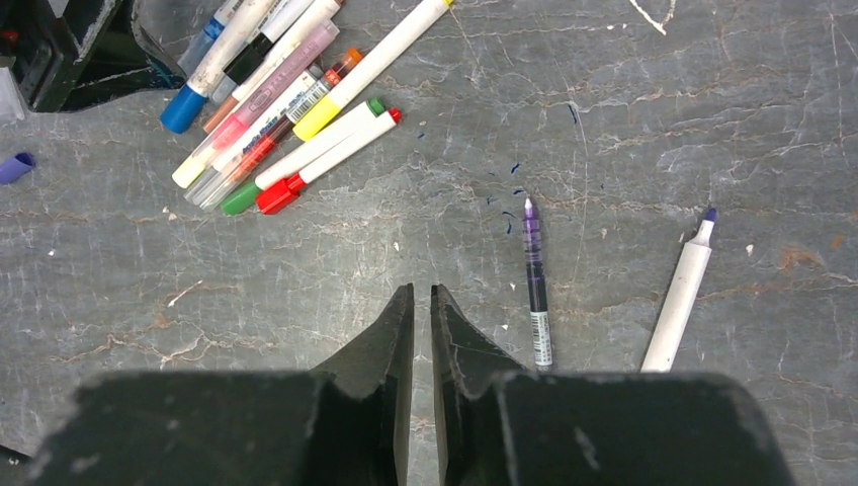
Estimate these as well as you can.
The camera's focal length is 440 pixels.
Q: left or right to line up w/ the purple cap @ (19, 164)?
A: left
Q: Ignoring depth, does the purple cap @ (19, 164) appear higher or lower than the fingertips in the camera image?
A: Higher
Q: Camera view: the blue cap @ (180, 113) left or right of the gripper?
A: left
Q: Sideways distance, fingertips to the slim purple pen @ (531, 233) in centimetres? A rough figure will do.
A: right 6
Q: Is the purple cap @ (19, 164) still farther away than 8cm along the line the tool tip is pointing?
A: Yes
